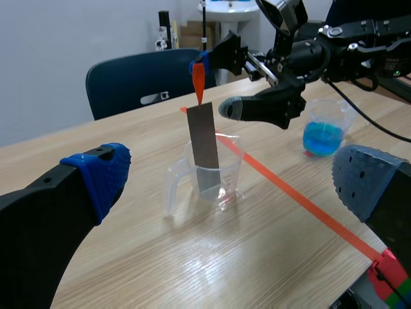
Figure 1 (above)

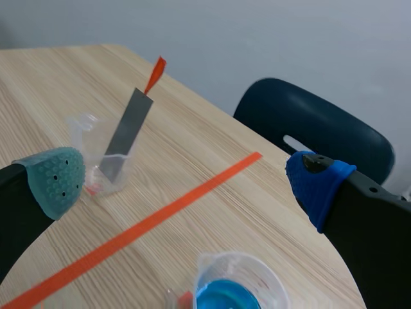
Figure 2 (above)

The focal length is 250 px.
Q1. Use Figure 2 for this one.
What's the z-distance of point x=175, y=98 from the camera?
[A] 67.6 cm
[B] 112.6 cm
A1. A

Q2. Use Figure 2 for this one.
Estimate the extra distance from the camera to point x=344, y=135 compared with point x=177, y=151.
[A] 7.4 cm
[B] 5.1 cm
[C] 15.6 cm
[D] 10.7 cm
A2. C

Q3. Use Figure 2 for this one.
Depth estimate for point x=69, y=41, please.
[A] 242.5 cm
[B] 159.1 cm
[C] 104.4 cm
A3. C

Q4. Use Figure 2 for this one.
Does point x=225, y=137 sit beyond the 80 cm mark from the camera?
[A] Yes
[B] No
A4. B

